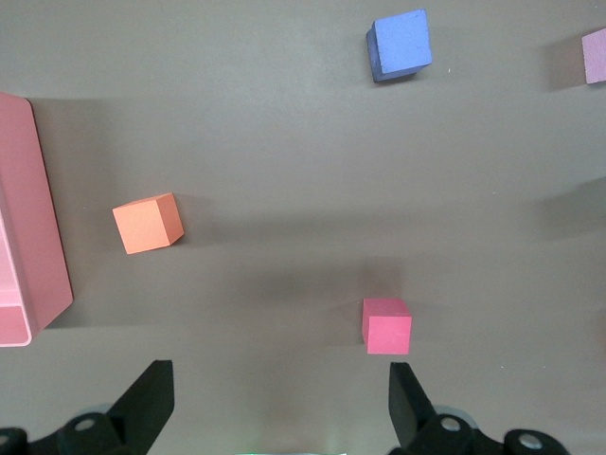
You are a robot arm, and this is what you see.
The camera depth at the orange block at column 148, row 222 is 47 cm.
Distance from the fingertips to the resting blue cube: 40 cm.
Looking down the gripper's axis, the fingertips are behind the resting block at column 385, row 317 by 33 cm.
With the gripper as reference, the orange block at column 148, row 222 sits to the left.
Seen from the wrist camera, the orange block at column 148, row 222 sits off the gripper axis vertically, at 5 cm up.
The left-right offset of the resting block at column 385, row 317 with respect to the end effector is 12 cm right.
